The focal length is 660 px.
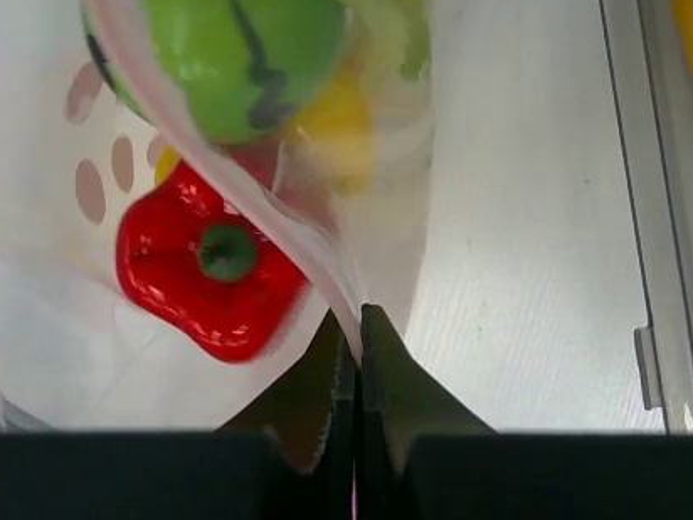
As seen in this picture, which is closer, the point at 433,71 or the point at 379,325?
the point at 379,325

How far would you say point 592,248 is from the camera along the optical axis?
362 millimetres

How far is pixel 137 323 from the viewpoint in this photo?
21.26 inches

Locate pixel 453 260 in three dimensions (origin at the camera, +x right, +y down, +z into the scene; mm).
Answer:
(65, 0, 400)

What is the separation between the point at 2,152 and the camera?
1.942 ft

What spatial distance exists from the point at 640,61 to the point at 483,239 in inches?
5.87

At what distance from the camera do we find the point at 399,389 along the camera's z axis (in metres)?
0.096

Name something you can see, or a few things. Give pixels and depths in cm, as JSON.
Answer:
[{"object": "red pepper", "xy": [207, 268], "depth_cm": 23.0}]

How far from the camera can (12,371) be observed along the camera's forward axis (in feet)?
2.033

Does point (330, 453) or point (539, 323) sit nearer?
point (330, 453)

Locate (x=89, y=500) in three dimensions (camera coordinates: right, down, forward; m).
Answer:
(-0.013, 0.012, 0.033)

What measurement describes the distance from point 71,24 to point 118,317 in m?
0.242

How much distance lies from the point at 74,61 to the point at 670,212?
467mm

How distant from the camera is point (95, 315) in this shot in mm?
561

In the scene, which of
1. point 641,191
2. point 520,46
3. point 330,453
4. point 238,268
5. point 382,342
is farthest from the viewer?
point 520,46

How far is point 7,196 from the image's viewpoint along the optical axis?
1.953 feet

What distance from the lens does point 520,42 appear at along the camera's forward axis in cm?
36.6

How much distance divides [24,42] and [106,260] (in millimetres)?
204
